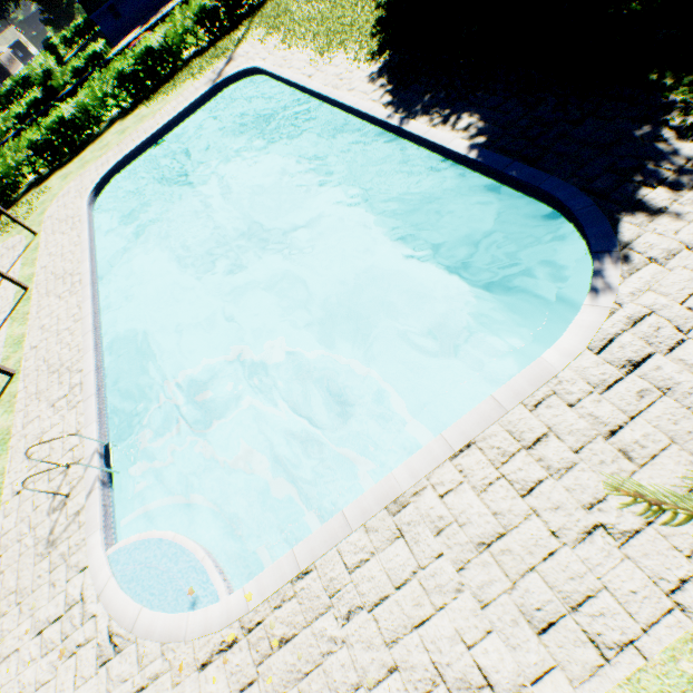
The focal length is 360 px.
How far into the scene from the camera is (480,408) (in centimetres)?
469

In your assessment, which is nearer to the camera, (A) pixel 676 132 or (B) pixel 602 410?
(B) pixel 602 410

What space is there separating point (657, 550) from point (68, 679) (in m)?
7.76

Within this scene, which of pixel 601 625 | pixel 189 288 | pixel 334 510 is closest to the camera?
pixel 601 625

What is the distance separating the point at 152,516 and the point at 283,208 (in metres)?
11.4

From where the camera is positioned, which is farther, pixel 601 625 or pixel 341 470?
pixel 341 470

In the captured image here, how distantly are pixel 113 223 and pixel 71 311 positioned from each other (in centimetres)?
803

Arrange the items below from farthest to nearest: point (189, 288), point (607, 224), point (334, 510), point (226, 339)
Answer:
point (189, 288) > point (226, 339) > point (334, 510) > point (607, 224)

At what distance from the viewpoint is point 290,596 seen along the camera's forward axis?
4556mm

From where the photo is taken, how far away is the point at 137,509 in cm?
682

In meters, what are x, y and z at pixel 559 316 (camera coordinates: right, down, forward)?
(4.16, -0.58, 6.92)

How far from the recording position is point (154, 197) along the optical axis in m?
18.8

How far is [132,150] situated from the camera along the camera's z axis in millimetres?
17083

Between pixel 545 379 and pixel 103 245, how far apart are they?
54.2 ft

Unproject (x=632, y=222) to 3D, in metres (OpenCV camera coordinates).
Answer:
(4.16, -1.81, 5.15)

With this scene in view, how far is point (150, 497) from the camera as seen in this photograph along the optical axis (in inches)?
287

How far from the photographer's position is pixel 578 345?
4579 mm

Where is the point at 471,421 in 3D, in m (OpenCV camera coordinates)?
(1.64, 0.98, 4.66)

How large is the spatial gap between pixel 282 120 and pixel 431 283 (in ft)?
47.2

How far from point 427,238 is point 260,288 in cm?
560

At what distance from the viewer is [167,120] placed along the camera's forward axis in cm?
1707

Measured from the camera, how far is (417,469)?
4.64m
